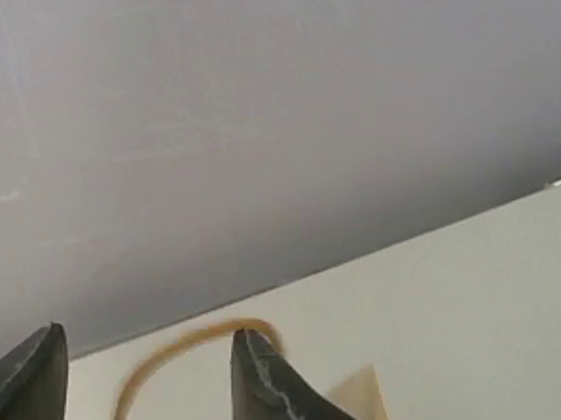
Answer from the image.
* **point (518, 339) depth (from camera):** 53.4 cm
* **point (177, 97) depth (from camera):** 53.9 cm
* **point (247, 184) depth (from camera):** 60.2 cm
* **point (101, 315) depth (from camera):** 63.0 cm
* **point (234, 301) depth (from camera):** 63.9 cm
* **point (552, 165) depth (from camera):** 70.0 cm
